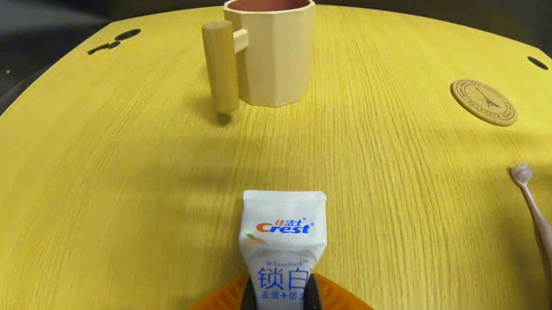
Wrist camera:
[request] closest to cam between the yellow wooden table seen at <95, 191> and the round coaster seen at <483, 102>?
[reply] the yellow wooden table
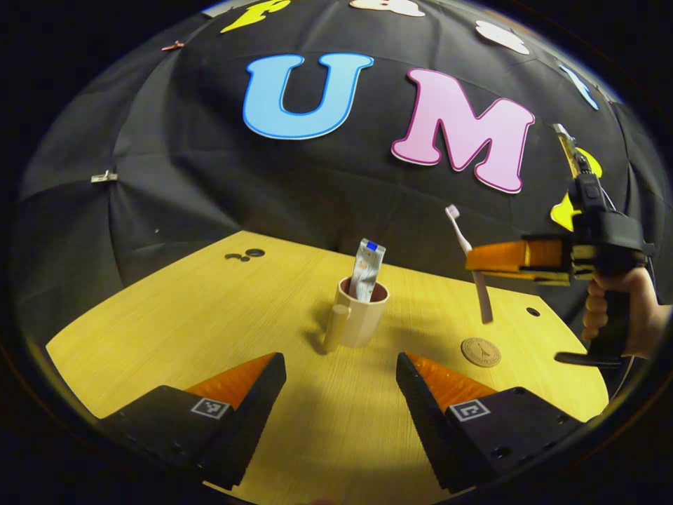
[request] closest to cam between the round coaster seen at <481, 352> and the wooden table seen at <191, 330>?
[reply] the wooden table
